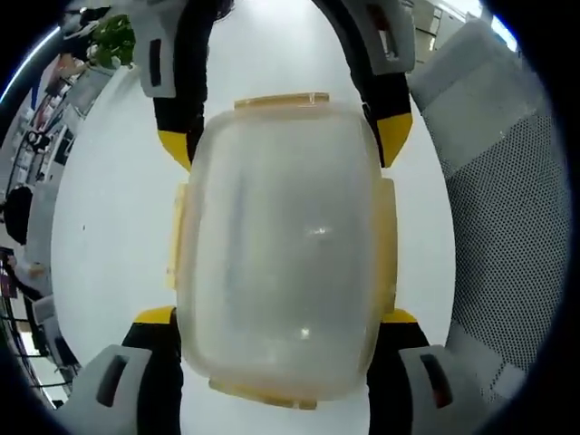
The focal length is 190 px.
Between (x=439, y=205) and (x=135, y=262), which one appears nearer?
(x=439, y=205)

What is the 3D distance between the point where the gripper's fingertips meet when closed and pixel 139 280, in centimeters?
19.0

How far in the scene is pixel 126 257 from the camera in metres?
0.19

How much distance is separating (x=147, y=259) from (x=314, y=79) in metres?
0.30

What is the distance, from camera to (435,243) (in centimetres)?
13.1

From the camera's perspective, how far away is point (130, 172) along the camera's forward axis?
0.22 m

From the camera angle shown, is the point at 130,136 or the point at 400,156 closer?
the point at 400,156

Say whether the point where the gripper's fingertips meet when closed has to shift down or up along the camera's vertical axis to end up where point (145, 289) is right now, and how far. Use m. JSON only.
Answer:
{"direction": "down", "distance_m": 0.034}

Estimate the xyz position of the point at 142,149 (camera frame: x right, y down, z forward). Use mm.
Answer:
(-225, -112, 228)

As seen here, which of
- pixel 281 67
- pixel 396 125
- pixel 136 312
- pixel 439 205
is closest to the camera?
pixel 396 125

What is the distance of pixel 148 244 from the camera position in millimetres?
186

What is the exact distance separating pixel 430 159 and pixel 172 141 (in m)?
0.23

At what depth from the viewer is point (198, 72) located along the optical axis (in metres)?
0.07

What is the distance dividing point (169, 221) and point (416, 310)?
0.26m

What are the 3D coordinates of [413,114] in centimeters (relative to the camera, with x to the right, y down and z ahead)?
(15.0, -12.2, 16.1)

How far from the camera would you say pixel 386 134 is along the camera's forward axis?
9.2 cm

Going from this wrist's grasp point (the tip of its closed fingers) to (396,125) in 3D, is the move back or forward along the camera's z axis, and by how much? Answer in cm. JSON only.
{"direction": "back", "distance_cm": 4.0}

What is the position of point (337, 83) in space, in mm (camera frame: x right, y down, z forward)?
(64, -166, 186)

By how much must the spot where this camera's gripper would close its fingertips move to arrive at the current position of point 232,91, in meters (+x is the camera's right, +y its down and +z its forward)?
(-0.068, -0.223, 0.088)

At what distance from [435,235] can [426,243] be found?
13mm

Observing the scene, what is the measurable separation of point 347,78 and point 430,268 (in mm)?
234

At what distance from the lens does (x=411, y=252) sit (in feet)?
0.44

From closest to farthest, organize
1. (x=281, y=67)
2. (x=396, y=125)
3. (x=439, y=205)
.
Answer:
(x=396, y=125) < (x=439, y=205) < (x=281, y=67)

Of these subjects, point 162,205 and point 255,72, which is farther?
point 255,72

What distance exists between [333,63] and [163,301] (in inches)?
14.54

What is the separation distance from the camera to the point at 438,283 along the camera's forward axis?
12.3cm

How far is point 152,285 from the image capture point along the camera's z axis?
175 mm
